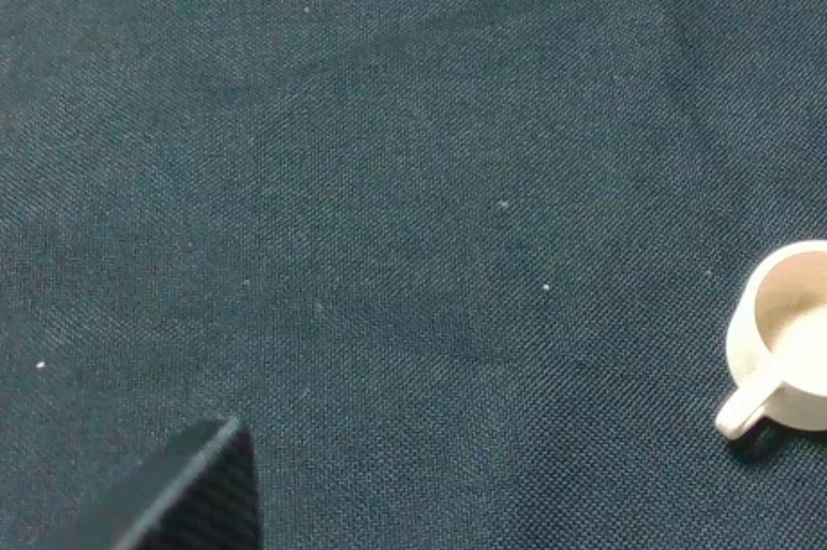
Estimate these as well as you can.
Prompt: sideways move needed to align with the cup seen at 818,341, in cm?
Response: right by 9.0 centimeters

